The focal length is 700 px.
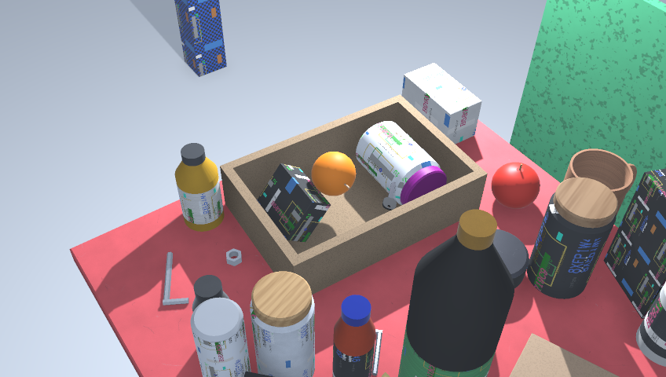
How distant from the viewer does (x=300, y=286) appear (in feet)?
2.342

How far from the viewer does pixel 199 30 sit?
2560mm

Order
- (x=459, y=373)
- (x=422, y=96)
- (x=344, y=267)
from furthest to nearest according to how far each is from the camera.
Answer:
(x=422, y=96)
(x=344, y=267)
(x=459, y=373)

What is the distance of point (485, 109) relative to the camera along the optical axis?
2.581 meters

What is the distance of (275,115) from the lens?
2.540m

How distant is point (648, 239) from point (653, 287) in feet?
0.189

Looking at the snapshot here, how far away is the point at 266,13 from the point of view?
9.906 ft

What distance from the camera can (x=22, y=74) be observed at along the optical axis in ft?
8.841

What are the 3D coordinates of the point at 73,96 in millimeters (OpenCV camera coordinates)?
(-969, -344, 2604)

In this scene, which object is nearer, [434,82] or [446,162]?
[446,162]

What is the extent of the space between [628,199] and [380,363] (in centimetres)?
71.1

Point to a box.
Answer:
[293,203]

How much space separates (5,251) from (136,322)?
1433mm

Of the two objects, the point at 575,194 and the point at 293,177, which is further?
the point at 293,177

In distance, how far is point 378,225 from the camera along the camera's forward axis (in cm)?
86.9

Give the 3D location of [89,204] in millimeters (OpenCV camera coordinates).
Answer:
(-776, 51, 2221)

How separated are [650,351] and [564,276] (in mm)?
128

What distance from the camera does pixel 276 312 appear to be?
0.691 metres
